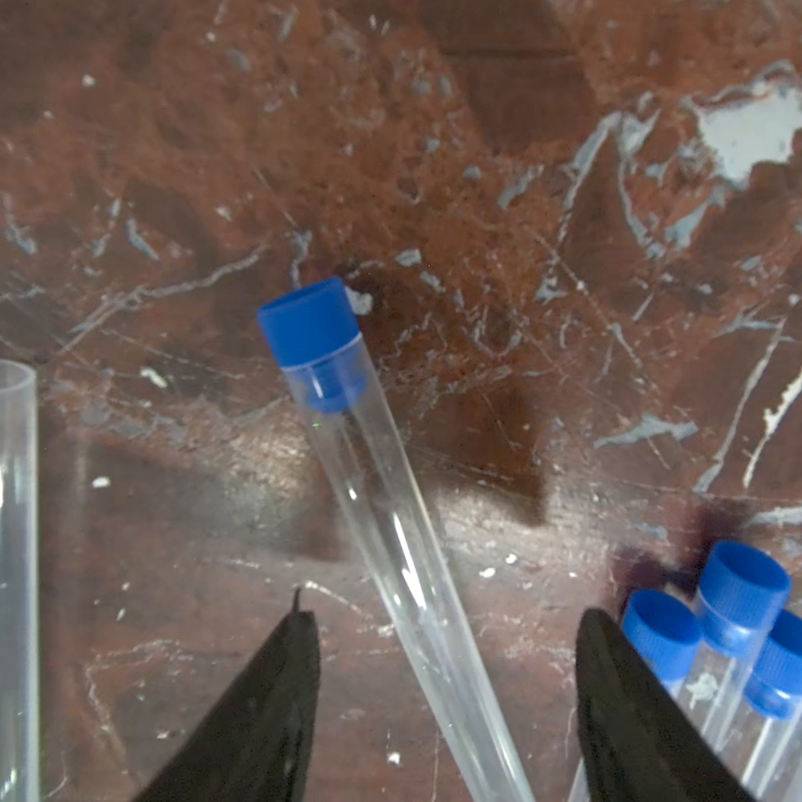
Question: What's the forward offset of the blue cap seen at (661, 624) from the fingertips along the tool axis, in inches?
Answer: Estimated 0.4 inches.

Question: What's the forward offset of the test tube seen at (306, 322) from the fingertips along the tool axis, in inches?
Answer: Estimated 0.5 inches.

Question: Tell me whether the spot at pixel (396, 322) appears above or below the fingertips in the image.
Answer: In the image, the spot at pixel (396, 322) is above the fingertips.

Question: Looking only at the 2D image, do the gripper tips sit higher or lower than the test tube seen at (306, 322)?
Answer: In the 2D image, the gripper tips appear lower than the test tube seen at (306, 322).

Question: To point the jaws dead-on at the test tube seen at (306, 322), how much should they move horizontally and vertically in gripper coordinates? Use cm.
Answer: Shift 2.3 centimetres left and 5.6 centimetres up.

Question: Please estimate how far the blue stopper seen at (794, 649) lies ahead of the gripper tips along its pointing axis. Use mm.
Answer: Still 9 millimetres.

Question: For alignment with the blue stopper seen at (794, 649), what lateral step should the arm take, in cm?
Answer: Just about 7.8 centimetres right.

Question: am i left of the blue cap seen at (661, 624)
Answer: yes

